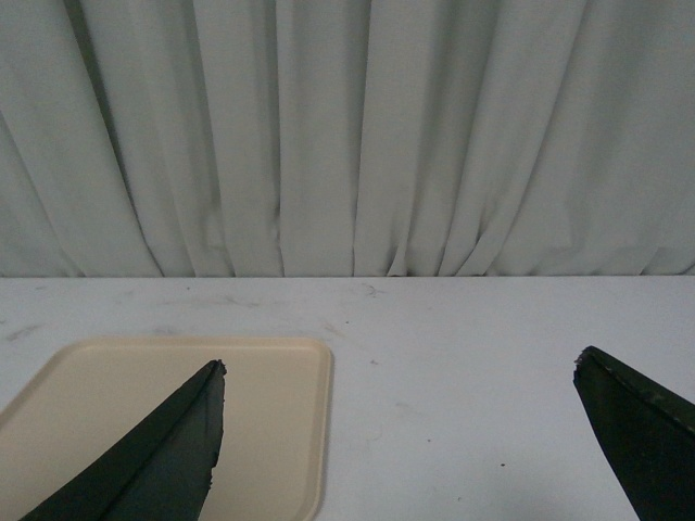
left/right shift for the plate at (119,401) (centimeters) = left: 23.3
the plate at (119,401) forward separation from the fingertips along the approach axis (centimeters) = 22.1
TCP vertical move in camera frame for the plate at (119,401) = down
